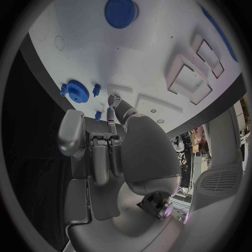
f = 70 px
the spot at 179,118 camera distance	0.160 m
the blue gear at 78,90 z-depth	0.132 m
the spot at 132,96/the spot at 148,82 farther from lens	the spot at 132,96
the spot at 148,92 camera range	0.124 m
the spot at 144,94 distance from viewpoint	0.131 m
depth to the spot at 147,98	0.134 m
